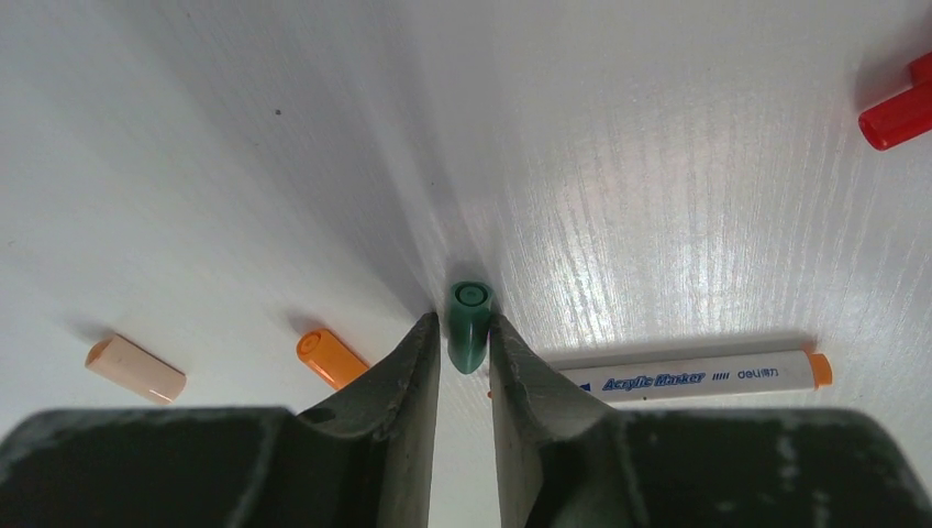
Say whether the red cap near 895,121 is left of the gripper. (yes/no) No
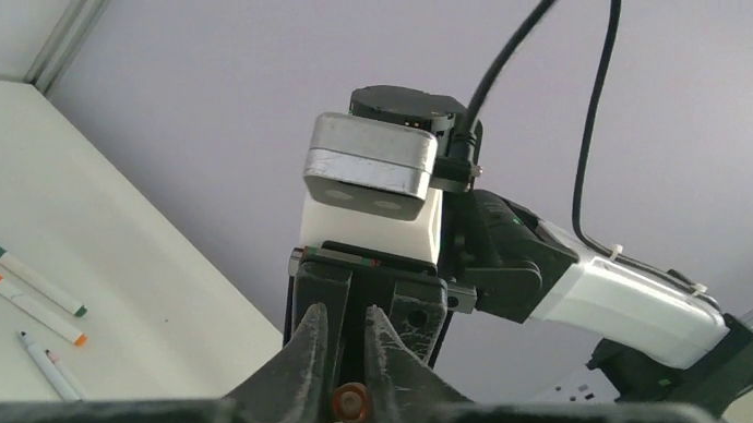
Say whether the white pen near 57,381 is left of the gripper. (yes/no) Yes
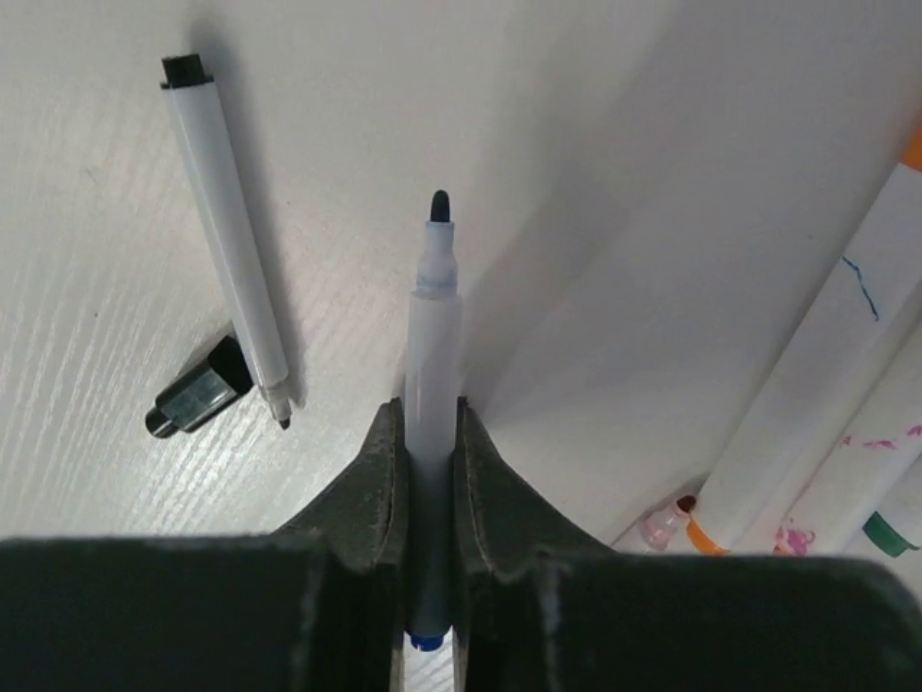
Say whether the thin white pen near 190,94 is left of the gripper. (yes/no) Yes
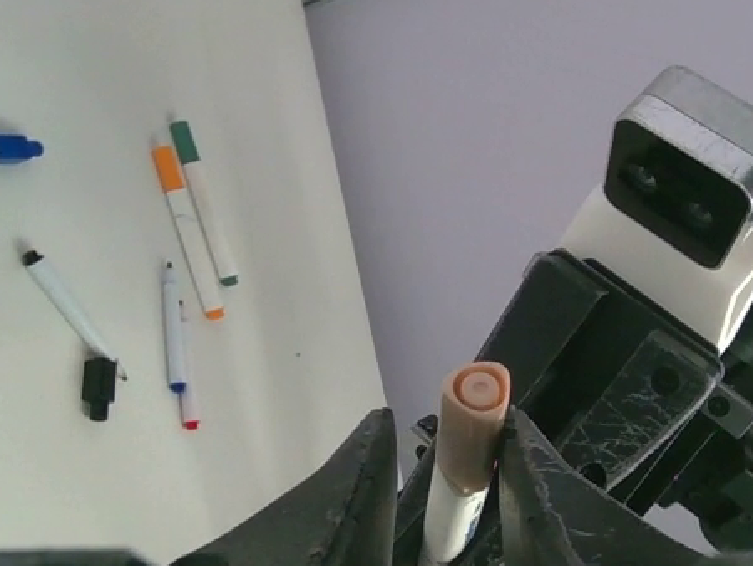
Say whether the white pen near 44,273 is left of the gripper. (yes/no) Yes
